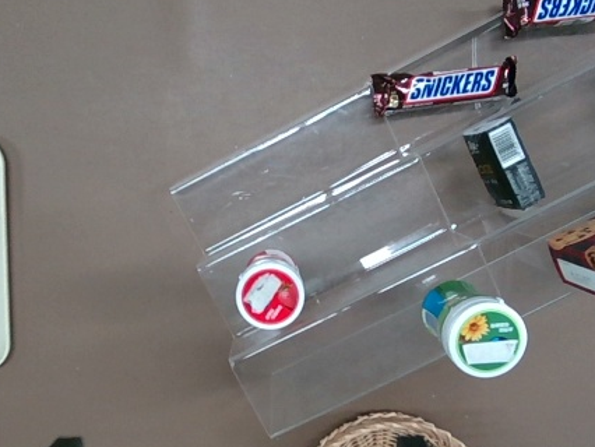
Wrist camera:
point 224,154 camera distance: 56 centimetres
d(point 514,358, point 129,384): 42 centimetres
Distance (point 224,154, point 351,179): 13 centimetres
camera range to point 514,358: 35 centimetres
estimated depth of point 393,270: 57 centimetres
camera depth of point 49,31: 55 centimetres
